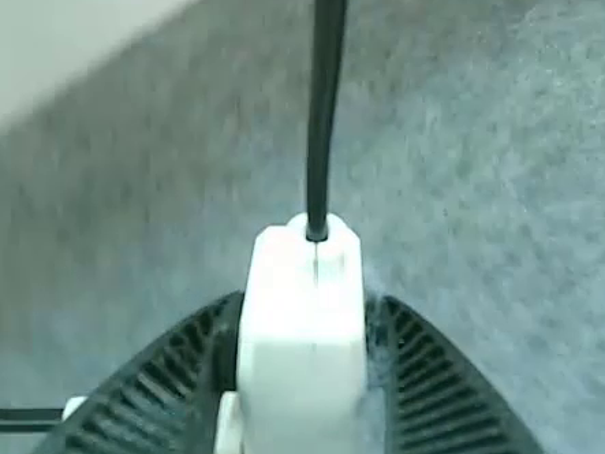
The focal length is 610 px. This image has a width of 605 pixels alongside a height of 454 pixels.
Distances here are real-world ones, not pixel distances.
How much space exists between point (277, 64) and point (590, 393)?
0.174 metres

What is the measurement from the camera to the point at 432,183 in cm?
22.4

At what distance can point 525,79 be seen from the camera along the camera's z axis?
224 millimetres

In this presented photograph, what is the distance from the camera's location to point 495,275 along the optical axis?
0.676 feet

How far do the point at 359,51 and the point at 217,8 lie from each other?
7.9 centimetres

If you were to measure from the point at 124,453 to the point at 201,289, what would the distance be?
16.0cm

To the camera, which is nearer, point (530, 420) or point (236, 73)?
point (530, 420)

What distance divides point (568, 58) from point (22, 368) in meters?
0.251

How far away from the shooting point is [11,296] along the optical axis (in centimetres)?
28.0

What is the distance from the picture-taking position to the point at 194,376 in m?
0.104

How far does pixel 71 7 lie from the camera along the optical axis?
272 millimetres

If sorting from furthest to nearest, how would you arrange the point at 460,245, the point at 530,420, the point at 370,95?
the point at 370,95, the point at 460,245, the point at 530,420

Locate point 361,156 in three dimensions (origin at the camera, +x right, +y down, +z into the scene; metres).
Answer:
(0.023, -0.027, 0.238)

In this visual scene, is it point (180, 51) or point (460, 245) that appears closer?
point (460, 245)

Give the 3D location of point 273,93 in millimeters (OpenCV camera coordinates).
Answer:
(-12, -57, 263)

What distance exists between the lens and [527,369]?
7.62 inches

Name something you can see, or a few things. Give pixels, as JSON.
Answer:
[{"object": "white block", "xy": [303, 352]}, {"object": "black wire", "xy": [328, 36]}]

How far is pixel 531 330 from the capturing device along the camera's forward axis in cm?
19.7
